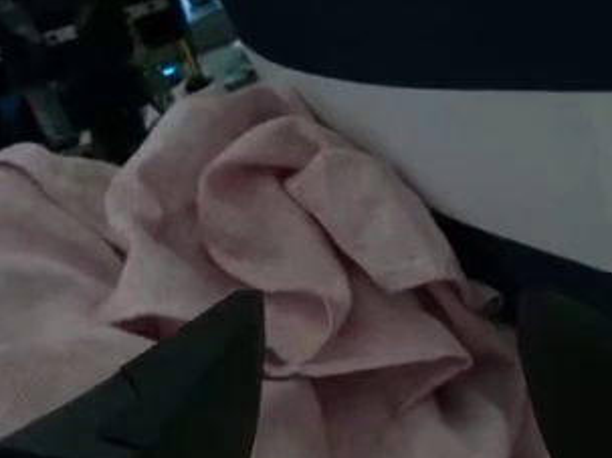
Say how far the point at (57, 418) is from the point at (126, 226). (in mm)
205

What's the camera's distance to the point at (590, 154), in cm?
18.3

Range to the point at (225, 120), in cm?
29.9

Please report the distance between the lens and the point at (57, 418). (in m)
0.066

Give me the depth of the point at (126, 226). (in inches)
10.4

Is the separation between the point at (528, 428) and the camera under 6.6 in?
no

